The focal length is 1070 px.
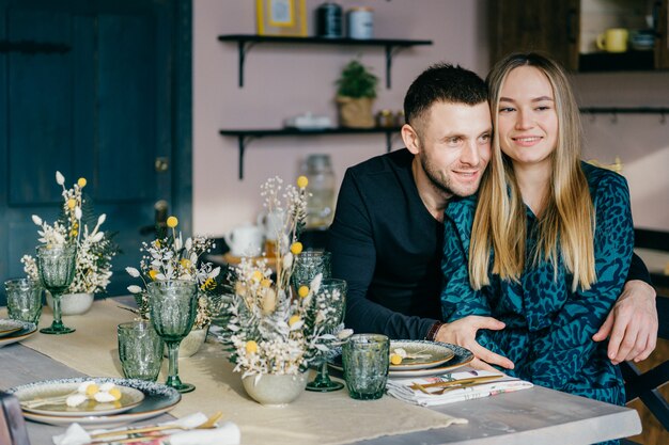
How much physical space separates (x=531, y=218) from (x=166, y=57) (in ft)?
7.67

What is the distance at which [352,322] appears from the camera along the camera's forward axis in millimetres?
2533

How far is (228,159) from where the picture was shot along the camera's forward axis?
4.57m

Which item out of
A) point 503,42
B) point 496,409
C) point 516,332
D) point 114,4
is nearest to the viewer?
point 496,409

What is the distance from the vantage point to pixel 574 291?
242cm

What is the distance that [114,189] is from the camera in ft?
14.4

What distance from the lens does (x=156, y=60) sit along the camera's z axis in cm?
443

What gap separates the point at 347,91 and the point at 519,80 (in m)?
2.28

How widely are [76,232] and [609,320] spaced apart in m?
1.31

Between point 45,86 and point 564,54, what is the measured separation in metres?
2.17

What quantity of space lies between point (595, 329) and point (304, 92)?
2595 millimetres

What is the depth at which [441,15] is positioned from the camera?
5.16 meters

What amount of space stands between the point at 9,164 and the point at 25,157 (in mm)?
70

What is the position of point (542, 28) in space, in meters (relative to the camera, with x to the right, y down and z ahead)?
(0.92, -0.86, 4.77)

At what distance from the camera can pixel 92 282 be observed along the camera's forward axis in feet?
8.87

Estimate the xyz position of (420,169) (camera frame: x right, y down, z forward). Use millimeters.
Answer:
(219, -136, 2736)

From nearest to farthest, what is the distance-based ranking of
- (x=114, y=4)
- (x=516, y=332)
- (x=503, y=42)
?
1. (x=516, y=332)
2. (x=114, y=4)
3. (x=503, y=42)

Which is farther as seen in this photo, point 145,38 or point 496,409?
point 145,38

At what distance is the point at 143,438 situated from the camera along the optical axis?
1.62 metres

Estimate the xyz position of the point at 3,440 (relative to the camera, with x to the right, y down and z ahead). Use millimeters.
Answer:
(-450, 297, 1462)

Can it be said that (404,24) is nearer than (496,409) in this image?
No

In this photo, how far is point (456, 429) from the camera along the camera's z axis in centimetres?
172
